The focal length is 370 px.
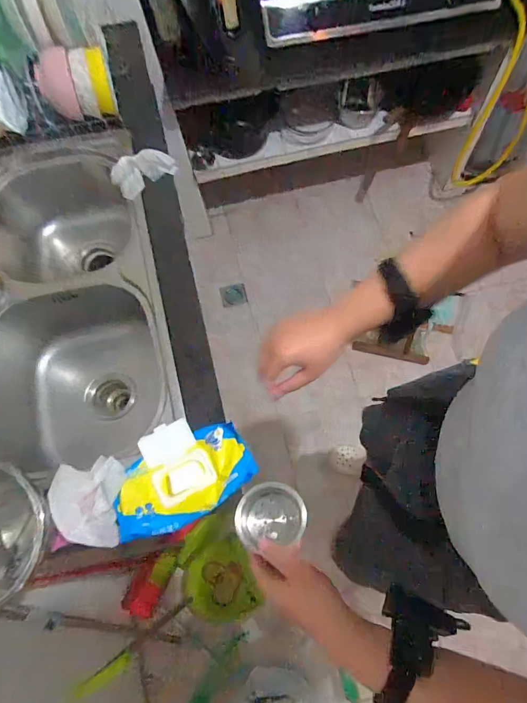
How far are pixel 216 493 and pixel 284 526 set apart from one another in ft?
0.622

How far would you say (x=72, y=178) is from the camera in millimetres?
1051

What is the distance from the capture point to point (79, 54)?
923 millimetres

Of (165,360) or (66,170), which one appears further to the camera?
(66,170)

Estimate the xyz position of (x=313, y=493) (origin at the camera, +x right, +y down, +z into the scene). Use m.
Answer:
(0.195, 0.558, 1.344)

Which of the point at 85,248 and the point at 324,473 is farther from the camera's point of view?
the point at 324,473

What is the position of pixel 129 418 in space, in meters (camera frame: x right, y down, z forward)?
(-0.322, 0.178, 0.944)

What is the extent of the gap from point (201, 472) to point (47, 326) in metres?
0.555

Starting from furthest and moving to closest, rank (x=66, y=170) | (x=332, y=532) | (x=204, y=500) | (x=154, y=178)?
(x=332, y=532) → (x=66, y=170) → (x=154, y=178) → (x=204, y=500)

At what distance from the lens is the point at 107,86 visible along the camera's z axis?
0.961 metres

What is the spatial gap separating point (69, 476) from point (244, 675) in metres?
0.786

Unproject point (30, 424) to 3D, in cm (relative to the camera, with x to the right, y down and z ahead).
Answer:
(-47.2, 16.5, 81.5)

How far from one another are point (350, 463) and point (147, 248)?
1.035 m

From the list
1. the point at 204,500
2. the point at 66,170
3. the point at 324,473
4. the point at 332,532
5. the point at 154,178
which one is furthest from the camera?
the point at 324,473

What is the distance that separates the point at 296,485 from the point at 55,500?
94.6 centimetres

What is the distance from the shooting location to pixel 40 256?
42.92 inches

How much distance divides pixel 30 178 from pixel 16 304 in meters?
0.351

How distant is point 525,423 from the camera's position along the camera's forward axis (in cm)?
22.1

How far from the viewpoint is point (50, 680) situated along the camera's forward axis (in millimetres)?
690

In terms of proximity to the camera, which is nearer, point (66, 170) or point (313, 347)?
point (313, 347)

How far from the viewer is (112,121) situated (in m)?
0.989

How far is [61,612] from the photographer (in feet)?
2.587

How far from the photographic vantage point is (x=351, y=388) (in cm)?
148.7
